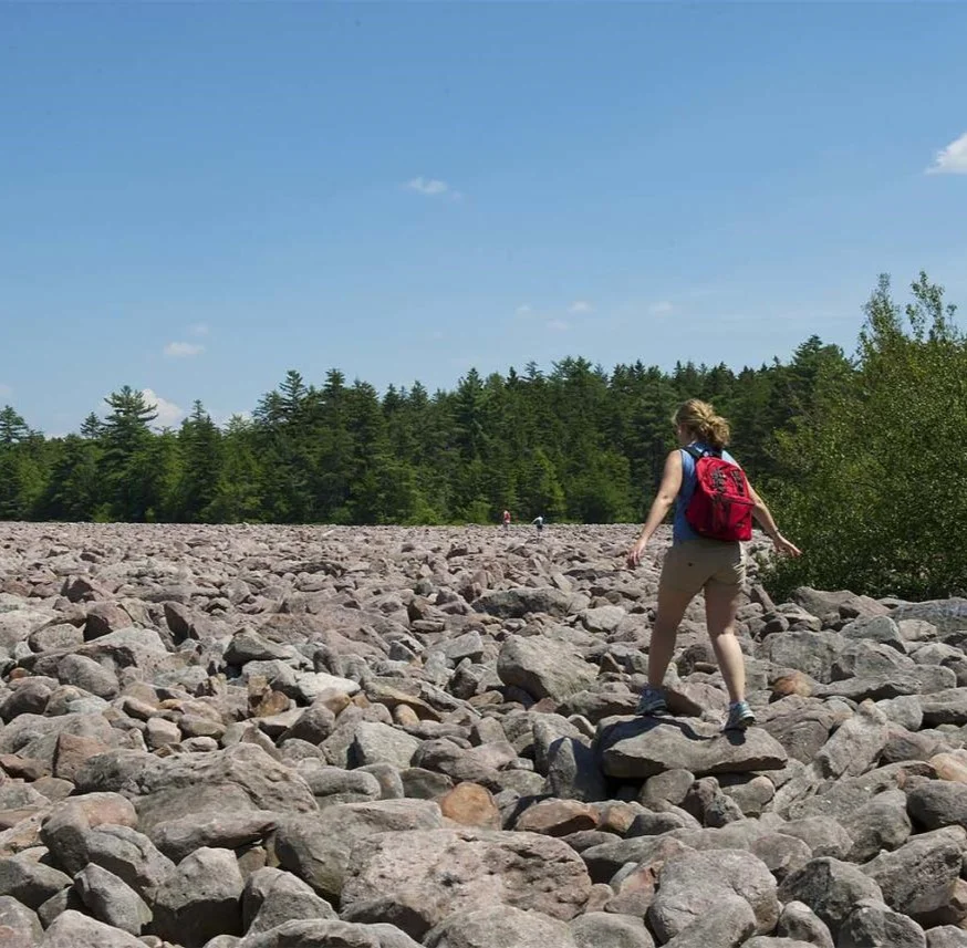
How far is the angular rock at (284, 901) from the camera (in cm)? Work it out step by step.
Opposite edges: (242, 912), (336, 912)
Real span: about 37.0 cm
Span in pixels = 336 - 242 = 94 px
Focal length: about 1230 px
Depth = focal length * real span / span in pixels = 1230 * 37.0 / 94 = 484.1 cm
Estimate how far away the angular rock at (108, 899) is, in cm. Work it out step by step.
Opposite edges: (75, 875), (147, 925)
Real span: about 35.5 cm
Span in pixels = sqrt((147 - 75)^2 + (925 - 875)^2) = 88 px
Depth = focal length * real span / span in pixels = 1230 * 35.5 / 88 = 496.2 cm
